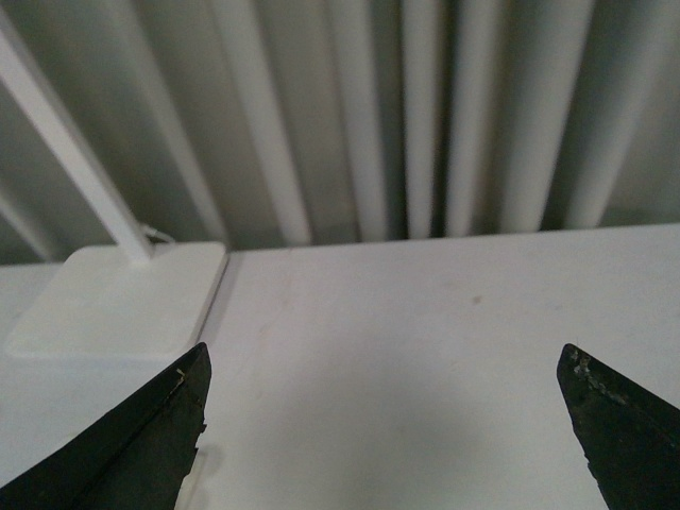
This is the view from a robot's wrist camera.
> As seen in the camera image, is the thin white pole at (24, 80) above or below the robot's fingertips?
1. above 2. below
1
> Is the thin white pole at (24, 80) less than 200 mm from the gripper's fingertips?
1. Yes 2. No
2
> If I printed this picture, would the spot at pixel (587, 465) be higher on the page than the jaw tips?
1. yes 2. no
2
